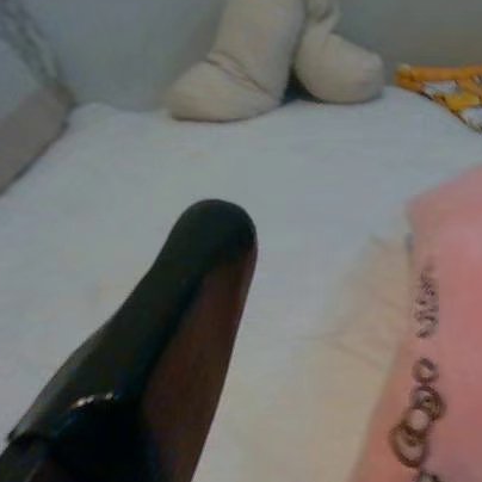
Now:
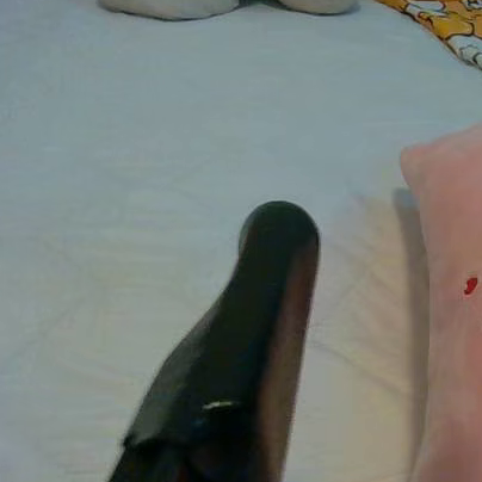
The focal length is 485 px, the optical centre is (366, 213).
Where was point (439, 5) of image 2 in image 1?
[453, 84]
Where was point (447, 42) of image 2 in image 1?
[459, 114]
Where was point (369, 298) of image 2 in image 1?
[377, 314]
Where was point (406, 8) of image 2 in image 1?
[423, 90]
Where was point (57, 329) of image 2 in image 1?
hidden
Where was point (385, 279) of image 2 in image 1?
[391, 300]
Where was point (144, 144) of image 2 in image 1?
hidden
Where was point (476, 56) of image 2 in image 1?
out of view
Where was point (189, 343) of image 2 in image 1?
on the gripper
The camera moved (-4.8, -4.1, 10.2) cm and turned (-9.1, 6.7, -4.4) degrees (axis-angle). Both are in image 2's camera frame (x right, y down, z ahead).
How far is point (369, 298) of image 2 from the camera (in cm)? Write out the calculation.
Match in image 1: (377, 314)
Lens distortion: small
With the camera's turn undone = (377, 314) rotated by (9.1, -6.7, 4.4) degrees = (316, 234)
Parallax in y = 234 - 298 = -64 px
Pixels from centre = 234 - 213 = 21 px
Depth = (focal length * move down - pixels from centre * move ahead) / parallax = (485 * (-4.1) - 21 * 10.2) / (-64) = (-1988.5 - 214.2) / (-64) = -2202.7 / (-64) = 34.4 cm
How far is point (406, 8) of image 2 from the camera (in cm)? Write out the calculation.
Match in image 1: (423, 90)
Lens distortion: small
With the camera's turn undone = (423, 90) rotated by (9.1, -6.7, 4.4) degrees = (380, 8)
Parallax in x = 380 - 406 = -26 px
Pixels from centre = 380 - 366 = 14 px
Depth = (focal length * move right - pixels from centre * move ahead) / parallax = (485 * (-4.8) - 14 * 10.2) / (-26) = (-2328 - 142.8) / (-26) = -2470.8 / (-26) = 95.0 cm
